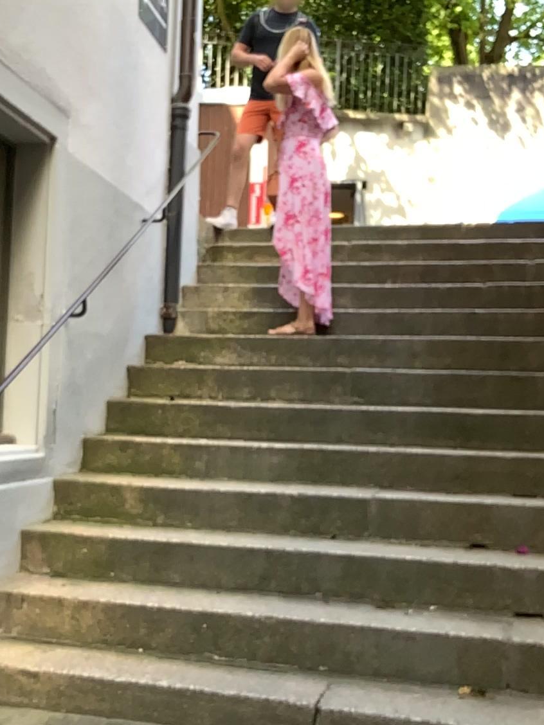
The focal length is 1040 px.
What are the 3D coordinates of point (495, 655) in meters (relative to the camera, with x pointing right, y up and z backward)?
(0.70, -0.93, -3.32)

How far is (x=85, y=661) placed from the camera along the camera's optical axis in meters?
3.30

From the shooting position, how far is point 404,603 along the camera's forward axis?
3.57 meters

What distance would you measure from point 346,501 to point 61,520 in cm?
111

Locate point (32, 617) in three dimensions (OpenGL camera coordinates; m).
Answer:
(-0.83, -0.88, -3.54)

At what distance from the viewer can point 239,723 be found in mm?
3076

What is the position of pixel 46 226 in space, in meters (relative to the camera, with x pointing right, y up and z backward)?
(-0.95, 0.57, -4.36)

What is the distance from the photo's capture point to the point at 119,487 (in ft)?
14.0

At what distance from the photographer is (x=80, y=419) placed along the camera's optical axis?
4.66 metres

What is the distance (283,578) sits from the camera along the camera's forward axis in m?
3.70

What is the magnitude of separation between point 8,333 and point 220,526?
120 cm

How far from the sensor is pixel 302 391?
4.91 meters

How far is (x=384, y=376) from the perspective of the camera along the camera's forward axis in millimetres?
4983

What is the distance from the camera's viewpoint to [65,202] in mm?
4460
